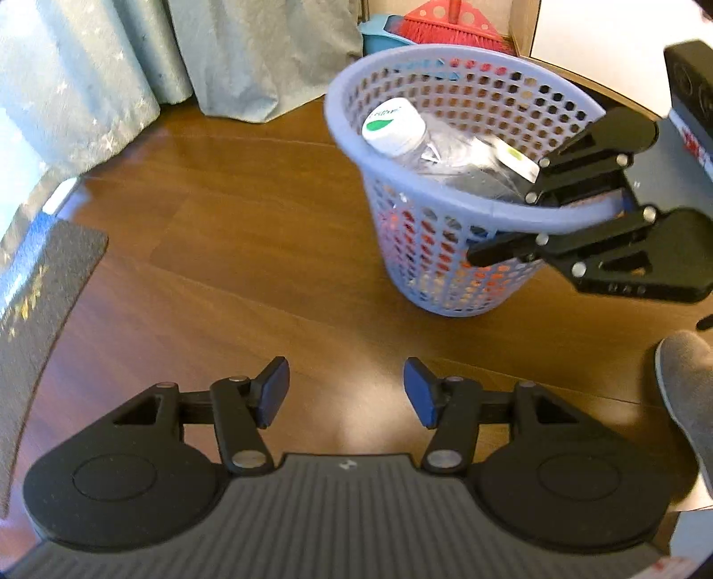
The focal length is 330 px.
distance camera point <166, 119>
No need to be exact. Around 0.60 m.
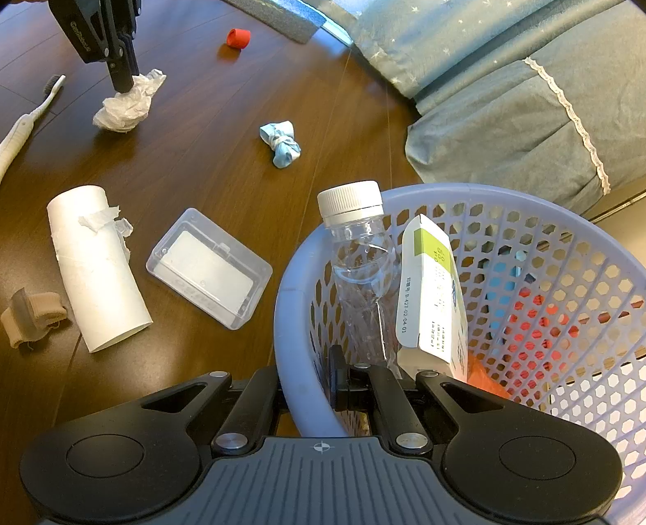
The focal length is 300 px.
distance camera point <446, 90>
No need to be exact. Around 0.61 m.
